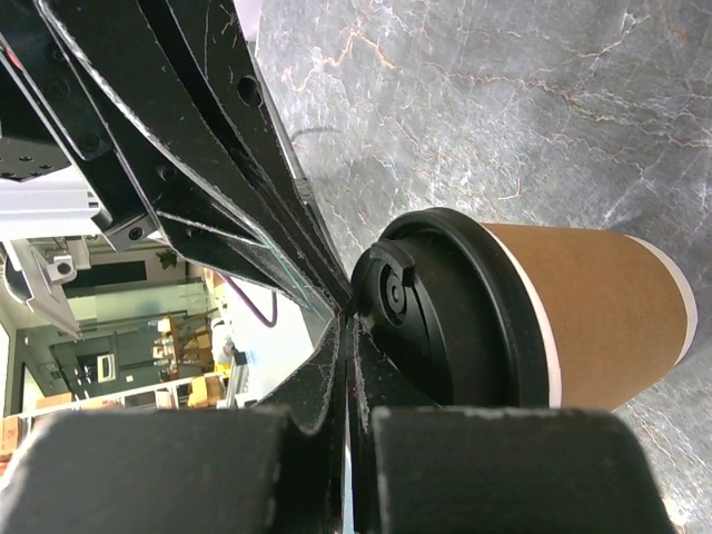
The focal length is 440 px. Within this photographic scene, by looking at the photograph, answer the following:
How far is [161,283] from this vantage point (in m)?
5.31

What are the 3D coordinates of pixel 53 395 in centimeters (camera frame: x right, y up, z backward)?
(-312.7, -132.9, -448.6)

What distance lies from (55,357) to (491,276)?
566.1 cm

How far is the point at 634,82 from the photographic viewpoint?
6.47 inches

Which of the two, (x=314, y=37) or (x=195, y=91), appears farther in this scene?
(x=314, y=37)

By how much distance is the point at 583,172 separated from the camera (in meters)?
0.19

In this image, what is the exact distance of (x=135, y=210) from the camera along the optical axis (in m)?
0.17

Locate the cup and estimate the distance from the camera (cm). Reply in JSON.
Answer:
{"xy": [606, 317], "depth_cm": 12.2}

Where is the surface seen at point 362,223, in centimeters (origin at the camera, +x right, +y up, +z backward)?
(0.7, 3.9, -38.0)

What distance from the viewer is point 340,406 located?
0.08 metres

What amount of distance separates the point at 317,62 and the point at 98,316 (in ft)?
17.83

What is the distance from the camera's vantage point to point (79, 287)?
494.9cm

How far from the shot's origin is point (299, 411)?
0.07 m

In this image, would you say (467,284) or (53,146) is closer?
(467,284)

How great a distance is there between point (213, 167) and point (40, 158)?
0.16 meters

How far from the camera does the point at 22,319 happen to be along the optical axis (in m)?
4.60

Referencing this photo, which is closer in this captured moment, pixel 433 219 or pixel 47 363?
pixel 433 219

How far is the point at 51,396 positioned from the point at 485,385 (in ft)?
18.20
